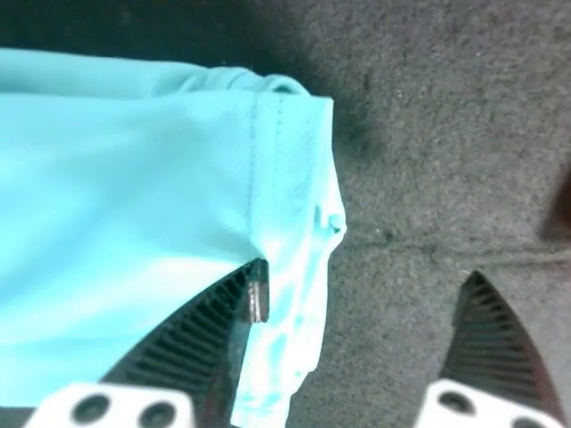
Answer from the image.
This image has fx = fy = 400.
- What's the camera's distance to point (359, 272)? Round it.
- 18 centimetres
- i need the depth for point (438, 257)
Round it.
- 17 centimetres
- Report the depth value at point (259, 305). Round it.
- 12 centimetres
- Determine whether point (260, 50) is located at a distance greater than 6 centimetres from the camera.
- yes
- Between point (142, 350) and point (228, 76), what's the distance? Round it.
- 9 centimetres
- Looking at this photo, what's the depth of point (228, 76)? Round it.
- 13 centimetres
